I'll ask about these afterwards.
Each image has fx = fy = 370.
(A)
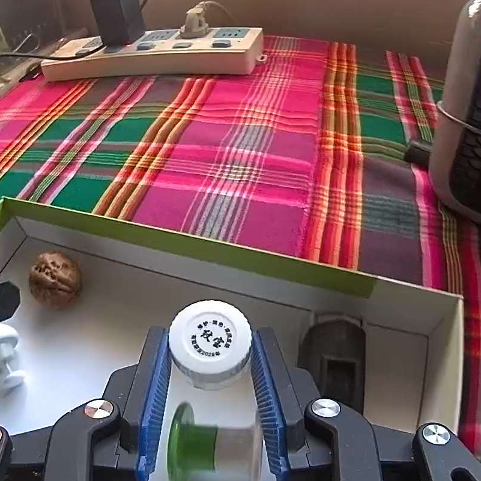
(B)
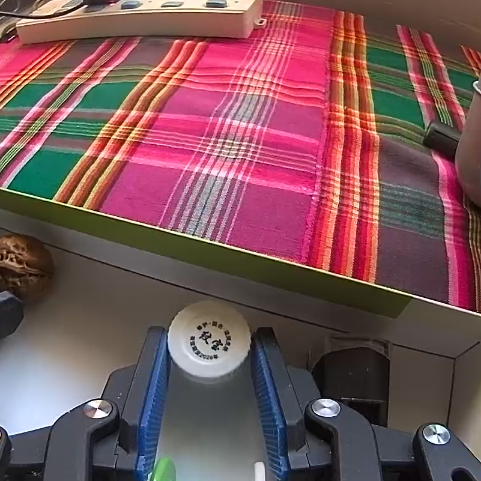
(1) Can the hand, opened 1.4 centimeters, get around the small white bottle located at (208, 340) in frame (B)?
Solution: no
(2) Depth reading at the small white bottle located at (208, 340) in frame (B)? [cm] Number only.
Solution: 11.1
